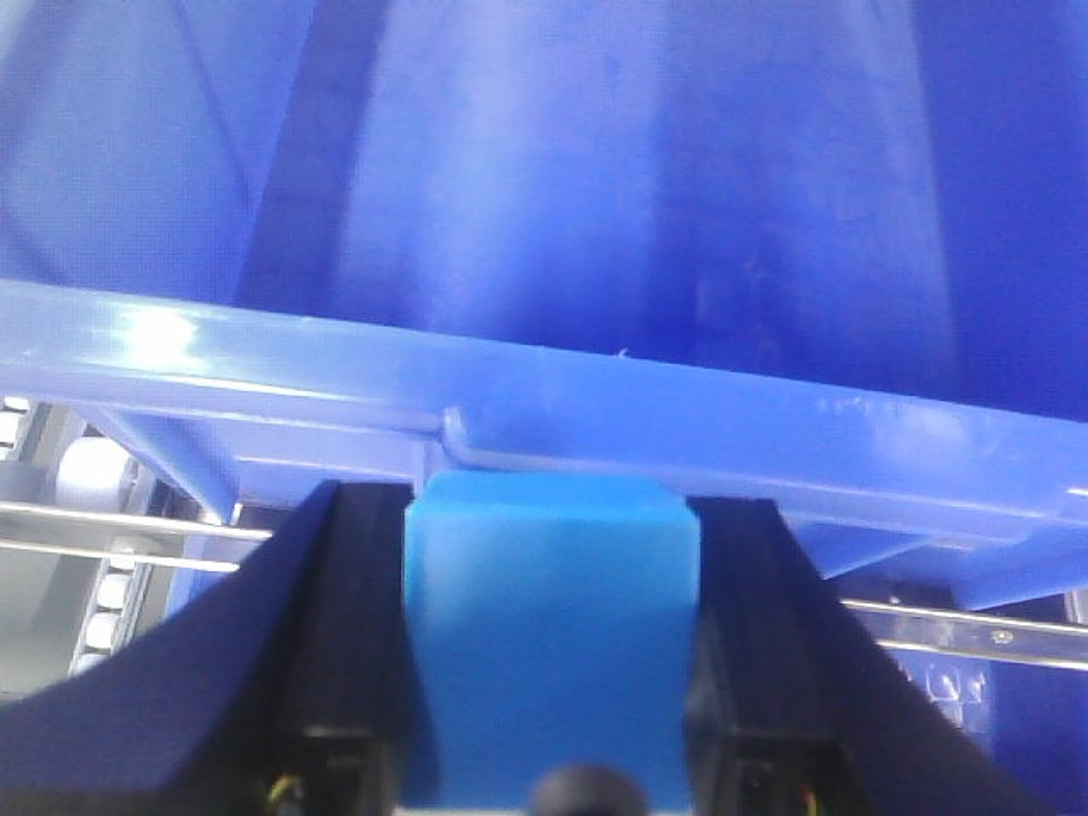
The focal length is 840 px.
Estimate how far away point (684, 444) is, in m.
0.16
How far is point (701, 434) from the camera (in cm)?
16.0
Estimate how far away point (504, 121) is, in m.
0.40
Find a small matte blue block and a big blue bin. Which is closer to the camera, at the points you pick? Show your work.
Small matte blue block: pixel (553, 582), depth ≈ 9.5 cm
Big blue bin: pixel (444, 233), depth ≈ 36.6 cm
Comparison: 9.5 < 36.6
Closer to the camera: small matte blue block
